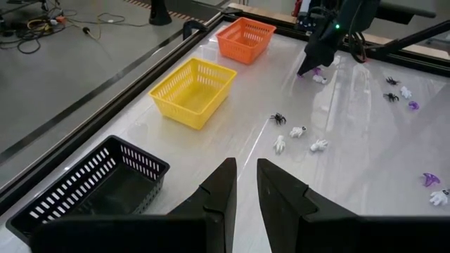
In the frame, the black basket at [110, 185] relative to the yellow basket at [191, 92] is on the left.
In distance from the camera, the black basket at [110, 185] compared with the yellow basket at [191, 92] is closer.
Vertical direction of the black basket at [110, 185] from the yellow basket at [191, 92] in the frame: down
